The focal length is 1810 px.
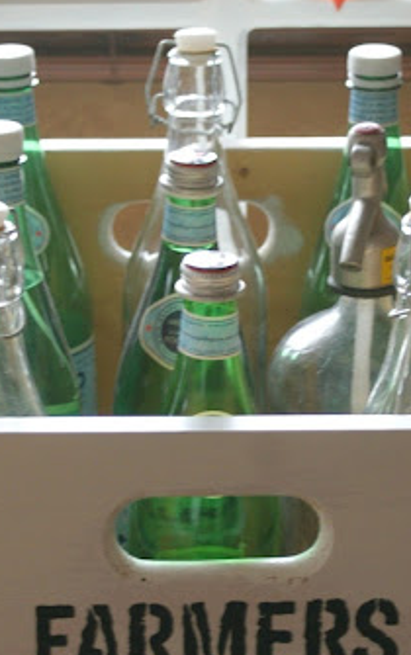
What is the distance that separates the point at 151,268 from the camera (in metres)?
1.09

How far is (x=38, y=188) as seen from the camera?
3.70 ft

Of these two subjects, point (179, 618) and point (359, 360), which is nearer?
point (179, 618)

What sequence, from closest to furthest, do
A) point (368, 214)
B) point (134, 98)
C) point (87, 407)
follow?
point (368, 214) < point (87, 407) < point (134, 98)

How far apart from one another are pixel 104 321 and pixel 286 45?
0.78 m

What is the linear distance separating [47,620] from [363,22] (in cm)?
65

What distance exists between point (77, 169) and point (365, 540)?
449mm

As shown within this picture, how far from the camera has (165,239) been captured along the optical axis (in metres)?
0.97

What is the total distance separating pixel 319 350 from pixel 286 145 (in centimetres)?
25

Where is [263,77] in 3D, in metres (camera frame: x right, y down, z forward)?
(0.06, -0.26, 1.90)

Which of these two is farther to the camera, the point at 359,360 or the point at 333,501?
the point at 359,360

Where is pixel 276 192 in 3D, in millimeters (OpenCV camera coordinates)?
(46, -87, 1172)

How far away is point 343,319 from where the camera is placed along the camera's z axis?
96cm

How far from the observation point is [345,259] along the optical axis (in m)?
0.91

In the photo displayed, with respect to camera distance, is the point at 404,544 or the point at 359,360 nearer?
the point at 404,544

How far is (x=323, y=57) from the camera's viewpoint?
6.22 feet

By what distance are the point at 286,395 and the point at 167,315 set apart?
3.2 inches

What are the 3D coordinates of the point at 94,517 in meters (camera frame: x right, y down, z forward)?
(-0.05, 0.08, 0.78)

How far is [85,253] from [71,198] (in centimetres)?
4

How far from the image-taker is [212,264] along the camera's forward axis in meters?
0.81

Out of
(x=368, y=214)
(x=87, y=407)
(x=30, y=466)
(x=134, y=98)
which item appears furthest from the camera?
(x=134, y=98)

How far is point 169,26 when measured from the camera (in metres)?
1.31

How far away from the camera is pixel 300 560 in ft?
2.62
